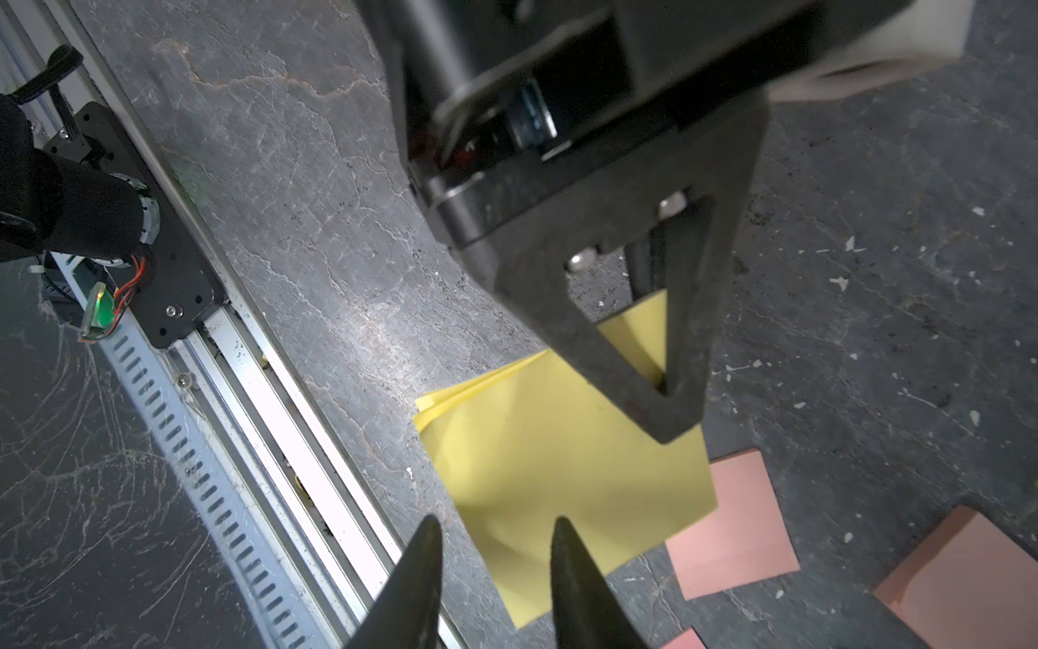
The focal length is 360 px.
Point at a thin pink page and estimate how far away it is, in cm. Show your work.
Pixel: (733, 550)
Edge pixels: (666, 545), (778, 508)
Apparent span = sqrt((778 - 666)^2 + (545 - 508)^2) = 118 px
True span: about 7.7 cm
Distance from the camera = focal length * true span / apparent span = 360 * 7.7 / 118 = 23.5 cm
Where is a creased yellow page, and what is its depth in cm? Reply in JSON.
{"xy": [538, 454], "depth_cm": 10.2}
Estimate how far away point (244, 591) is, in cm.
29.1
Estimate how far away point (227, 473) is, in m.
0.293
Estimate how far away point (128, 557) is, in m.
0.303
